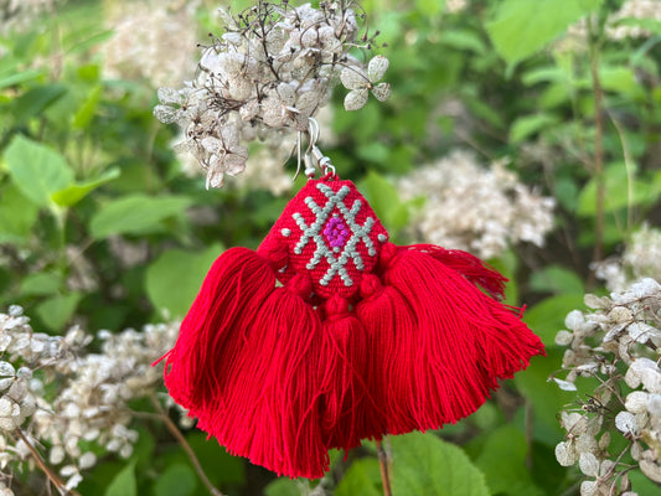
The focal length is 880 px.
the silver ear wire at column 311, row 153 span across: 0.008 metres
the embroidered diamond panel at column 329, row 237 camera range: 0.248 metres
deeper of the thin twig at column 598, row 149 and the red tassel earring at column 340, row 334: The thin twig
